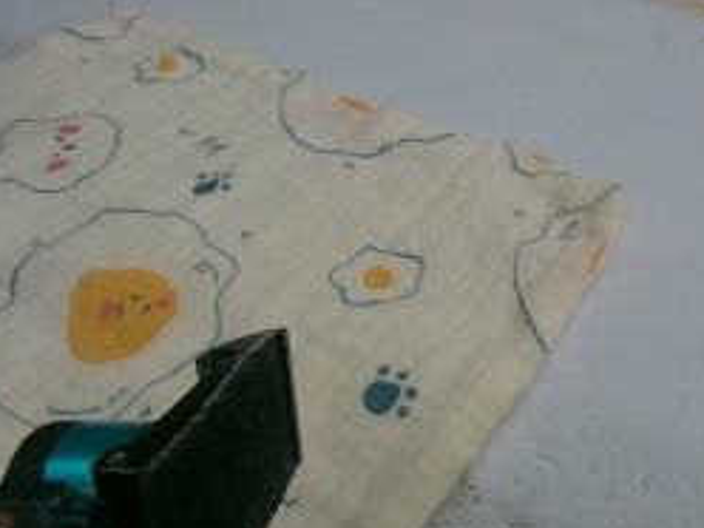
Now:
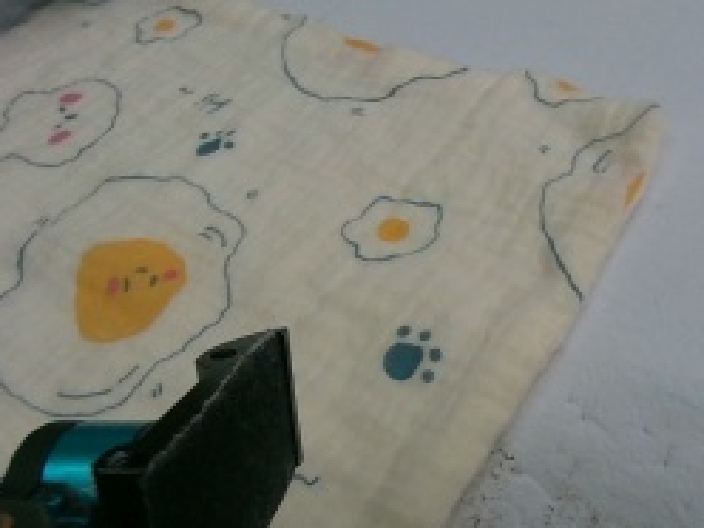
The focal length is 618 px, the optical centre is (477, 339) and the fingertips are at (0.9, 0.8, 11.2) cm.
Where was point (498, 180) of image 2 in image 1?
[476, 239]
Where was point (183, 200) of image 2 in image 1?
[178, 235]
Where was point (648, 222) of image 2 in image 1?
[606, 288]
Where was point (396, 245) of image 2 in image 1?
[380, 292]
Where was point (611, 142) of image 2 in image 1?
[579, 213]
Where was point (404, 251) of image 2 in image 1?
[387, 298]
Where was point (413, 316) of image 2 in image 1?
[392, 357]
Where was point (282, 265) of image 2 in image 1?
[271, 303]
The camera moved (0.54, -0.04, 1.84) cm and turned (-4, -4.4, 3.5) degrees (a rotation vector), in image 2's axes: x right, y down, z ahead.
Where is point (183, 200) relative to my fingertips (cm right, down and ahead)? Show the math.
Match in image 1: (178, 235)
Lens distortion: small
Without the rotation = (178, 235) rotated by (4, 4.4, -3.5) degrees = (224, 211)
Disparity in x = 224 - 183 = 41 px
Pixels from centre = 224 - 477 = -253 px
Depth = (focal length * move right - pixels from centre * move ahead) / disparity = (618 * 0.54 - (-253) * 1.84) / 41 = (333.72 - (-465.52)) / 41 = 799.24 / 41 = 19.5 cm
Right of the camera = (x - centre x) * depth / focal length = (183 - 477) * 19.5 / 618 = -9.3 cm
Down from the camera = (y - centre y) * depth / focal length = (200 - 339) * 19.5 / 618 = -4.4 cm
From the fingertips = (right, down, depth) - fingertips = (-9.3, -4.4, 19.5) - (0.9, 0.8, 11.2) = (-10.2, -5.2, 8.3) cm
Between the fingers? no
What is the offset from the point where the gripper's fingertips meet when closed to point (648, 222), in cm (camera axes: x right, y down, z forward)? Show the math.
Match in image 1: (606, 288)
Lens distortion: small, but the shift is too small to rely on once the turn is undone
Depth ≈ 17.4 cm
Right of the camera = (x - centre x) * depth / focal length = (648 - 477) * 17.4 / 618 = 4.8 cm
Down from the camera = (y - centre y) * depth / focal length = (222 - 339) * 17.4 / 618 = -3.3 cm
From the fingertips = (right, down, depth) - fingertips = (4.8, -3.3, 17.4) - (0.9, 0.8, 11.2) = (3.9, -4.1, 6.2) cm
Between the fingers? no
